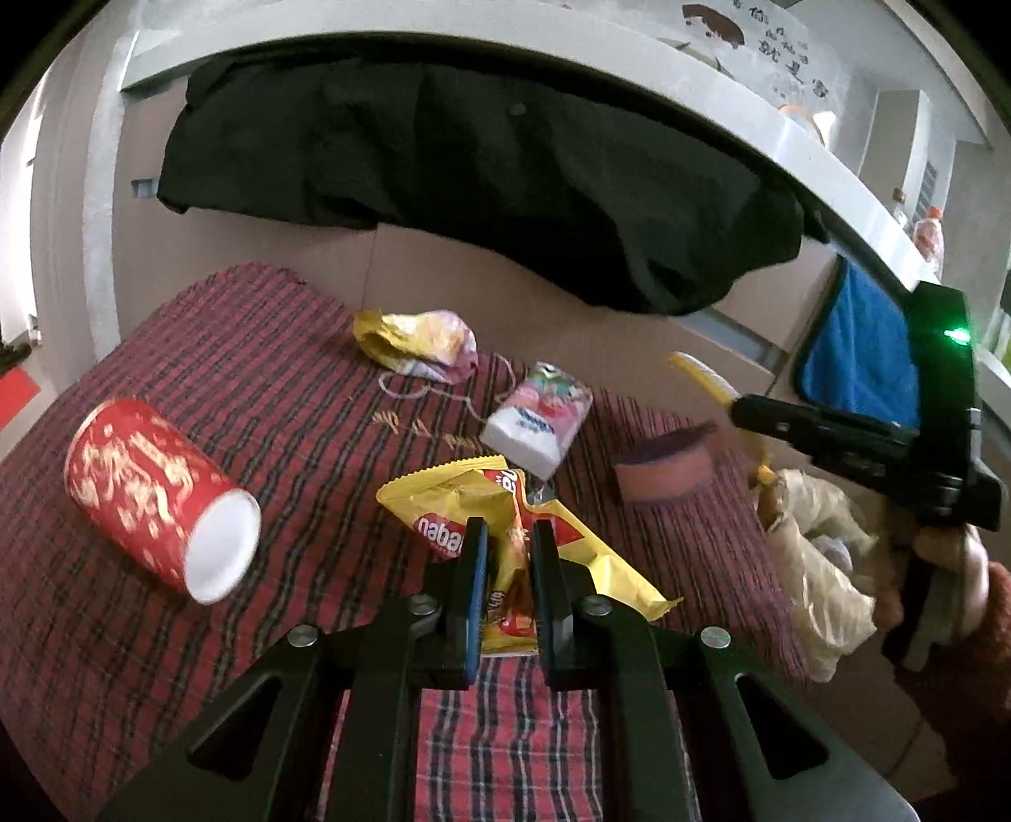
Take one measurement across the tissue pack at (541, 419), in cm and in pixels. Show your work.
True size ≈ 5.5 cm
Opposite edges: (507, 397), (573, 440)
Size in pixels = sqrt((573 - 507)^2 + (440 - 397)^2) = 79 px
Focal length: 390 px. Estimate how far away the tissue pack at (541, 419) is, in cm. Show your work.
Distance = focal length * true size / size in pixels = 390 * 5.5 / 79 = 27.2 cm
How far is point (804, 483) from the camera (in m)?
0.385
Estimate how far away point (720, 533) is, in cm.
26.6
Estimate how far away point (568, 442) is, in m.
0.268
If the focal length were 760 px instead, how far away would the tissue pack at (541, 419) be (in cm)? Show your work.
Distance = focal length * true size / size in pixels = 760 * 5.5 / 79 = 52.9 cm
